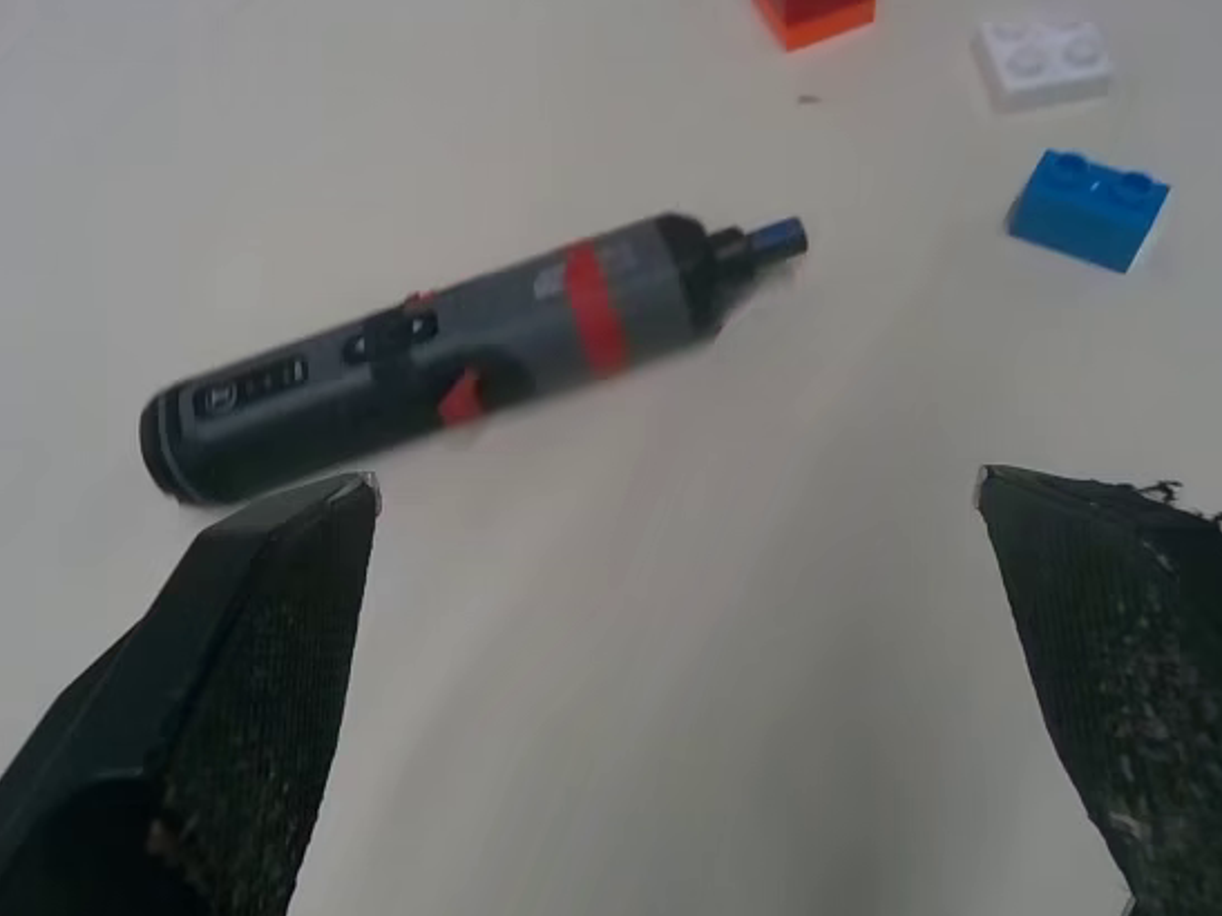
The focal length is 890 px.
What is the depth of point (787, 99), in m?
0.283
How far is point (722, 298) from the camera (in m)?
0.230
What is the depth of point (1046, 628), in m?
0.088
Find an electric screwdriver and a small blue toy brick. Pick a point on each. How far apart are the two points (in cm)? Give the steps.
Electric screwdriver: at (546, 325), depth ~ 21.8 cm
Small blue toy brick: at (1082, 208), depth ~ 22.6 cm
Difference across the image ~ 14.0 cm
Depth difference = 22.6 - 21.8 = 0.8 cm
Total distance = sqrt(difference across the image**2 + depth difference**2) = sqrt(14.0**2 + 0.8**2) = 14.0 cm
